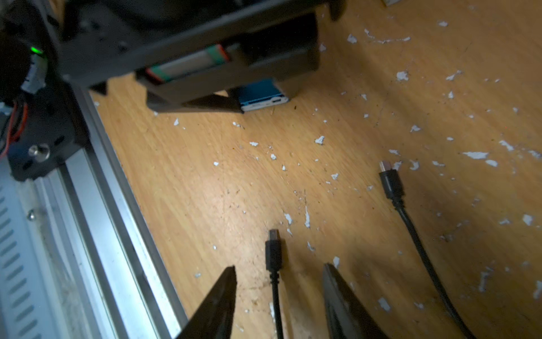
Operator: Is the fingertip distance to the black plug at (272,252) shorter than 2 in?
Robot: yes
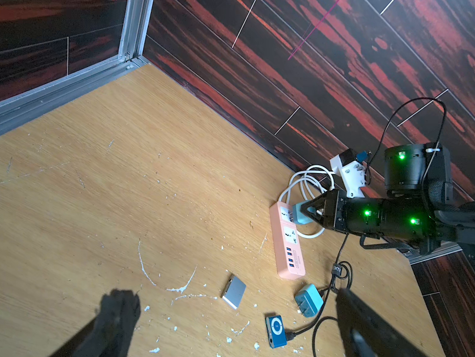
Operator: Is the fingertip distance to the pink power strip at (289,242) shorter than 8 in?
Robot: no
